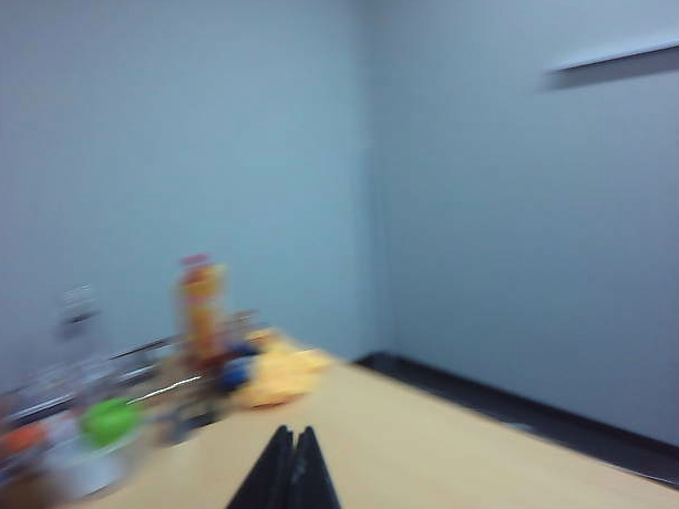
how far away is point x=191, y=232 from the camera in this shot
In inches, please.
81.2 inches
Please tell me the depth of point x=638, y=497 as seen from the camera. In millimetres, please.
608 millimetres
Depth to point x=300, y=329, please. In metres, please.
2.510 metres
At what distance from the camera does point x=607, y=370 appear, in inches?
77.4 inches
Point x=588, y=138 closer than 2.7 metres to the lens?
Yes
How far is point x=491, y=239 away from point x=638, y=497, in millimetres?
1651 millimetres
